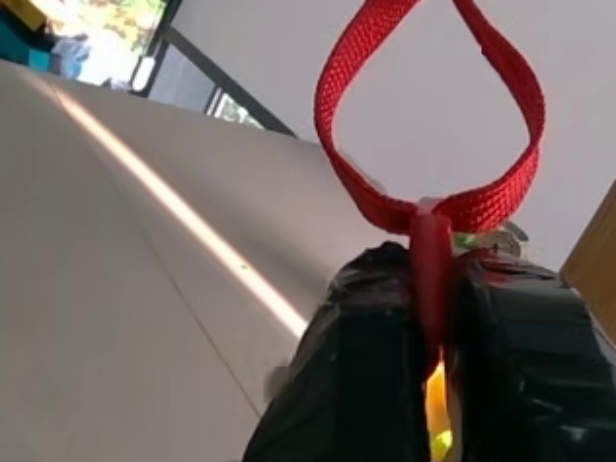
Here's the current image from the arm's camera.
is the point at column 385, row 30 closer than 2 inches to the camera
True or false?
false
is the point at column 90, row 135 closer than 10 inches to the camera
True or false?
false
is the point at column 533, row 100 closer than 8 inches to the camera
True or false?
true
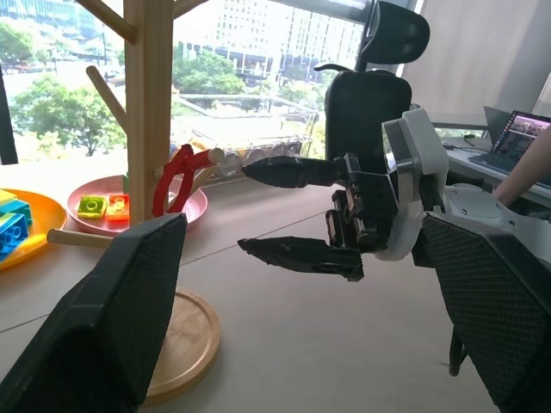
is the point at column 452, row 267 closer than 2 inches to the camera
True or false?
false
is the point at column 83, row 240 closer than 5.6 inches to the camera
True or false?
false
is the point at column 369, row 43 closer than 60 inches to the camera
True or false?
true
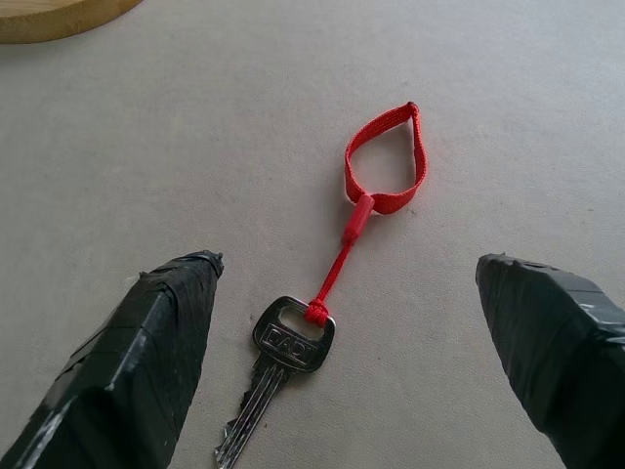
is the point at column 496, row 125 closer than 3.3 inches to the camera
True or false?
false
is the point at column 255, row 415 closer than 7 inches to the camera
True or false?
true
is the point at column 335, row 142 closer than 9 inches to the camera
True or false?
true
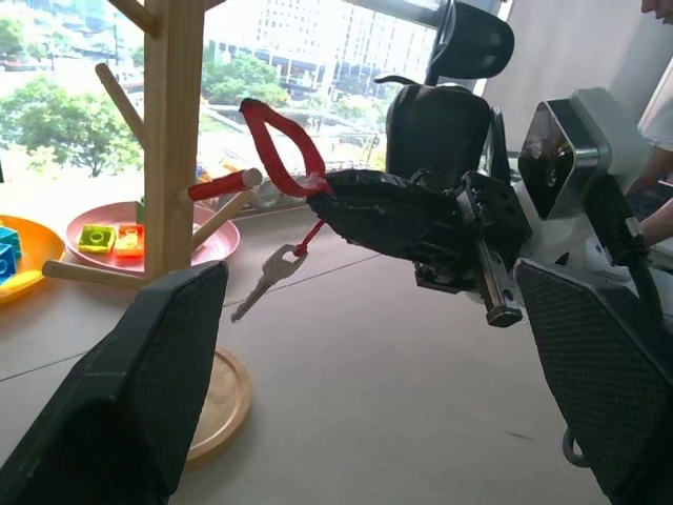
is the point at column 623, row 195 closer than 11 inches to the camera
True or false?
true
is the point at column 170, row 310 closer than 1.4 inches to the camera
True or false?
false
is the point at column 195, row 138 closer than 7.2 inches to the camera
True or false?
false
